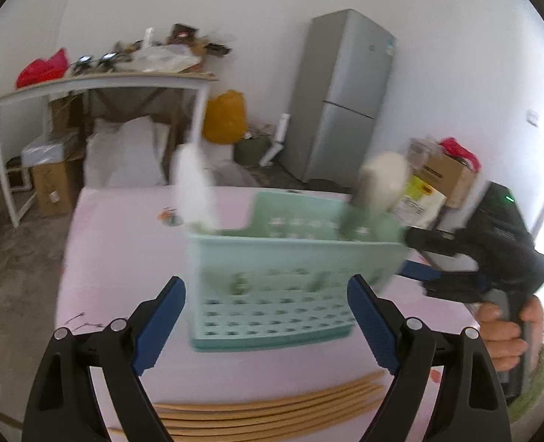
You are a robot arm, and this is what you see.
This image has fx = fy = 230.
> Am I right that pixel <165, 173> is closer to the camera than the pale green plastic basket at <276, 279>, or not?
no
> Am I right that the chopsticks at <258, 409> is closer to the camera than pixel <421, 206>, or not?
yes
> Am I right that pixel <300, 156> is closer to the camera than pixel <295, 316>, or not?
no
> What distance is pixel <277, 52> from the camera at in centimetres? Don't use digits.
one hundred sixty-seven centimetres
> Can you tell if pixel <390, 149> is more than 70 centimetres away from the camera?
yes
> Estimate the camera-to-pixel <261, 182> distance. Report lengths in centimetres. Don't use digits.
one hundred seventy-six centimetres
